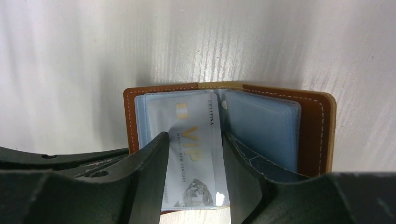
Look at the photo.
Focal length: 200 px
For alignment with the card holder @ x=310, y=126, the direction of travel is right.
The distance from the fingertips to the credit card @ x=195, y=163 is 21 mm.
